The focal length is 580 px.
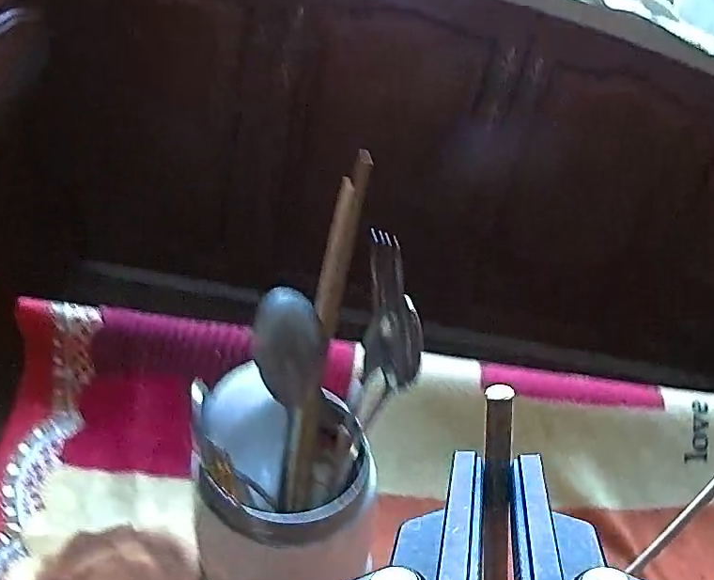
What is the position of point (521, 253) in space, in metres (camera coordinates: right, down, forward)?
(0.320, -0.074, 1.102)

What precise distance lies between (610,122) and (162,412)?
868 mm

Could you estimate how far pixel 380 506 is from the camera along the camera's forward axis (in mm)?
376

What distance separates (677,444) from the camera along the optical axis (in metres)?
0.41

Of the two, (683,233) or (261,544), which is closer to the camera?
(261,544)

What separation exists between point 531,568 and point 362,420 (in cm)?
20.3

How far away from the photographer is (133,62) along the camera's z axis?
95.3 cm

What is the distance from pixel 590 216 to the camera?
3.384ft

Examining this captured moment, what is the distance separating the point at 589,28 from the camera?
82.9 centimetres

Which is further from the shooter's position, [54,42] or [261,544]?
[54,42]

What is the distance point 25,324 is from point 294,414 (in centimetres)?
27.8

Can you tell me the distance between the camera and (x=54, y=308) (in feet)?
1.36

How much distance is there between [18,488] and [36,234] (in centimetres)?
78.9

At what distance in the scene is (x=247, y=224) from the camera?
3.746 feet

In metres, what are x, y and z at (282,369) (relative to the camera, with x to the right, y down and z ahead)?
(-0.034, 0.035, 0.257)

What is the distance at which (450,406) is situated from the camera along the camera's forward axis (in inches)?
16.08

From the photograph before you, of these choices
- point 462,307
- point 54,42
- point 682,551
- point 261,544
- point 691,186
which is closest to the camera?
point 261,544

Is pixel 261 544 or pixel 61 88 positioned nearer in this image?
pixel 261 544

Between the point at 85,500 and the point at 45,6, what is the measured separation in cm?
84.5

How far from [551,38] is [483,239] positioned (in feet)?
1.34

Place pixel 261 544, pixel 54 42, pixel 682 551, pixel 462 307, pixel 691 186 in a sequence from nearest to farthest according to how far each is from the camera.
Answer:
pixel 261 544 → pixel 682 551 → pixel 54 42 → pixel 691 186 → pixel 462 307

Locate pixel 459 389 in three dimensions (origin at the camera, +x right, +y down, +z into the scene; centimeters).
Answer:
(7.4, 7.2, 41.3)

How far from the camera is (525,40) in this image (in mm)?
866
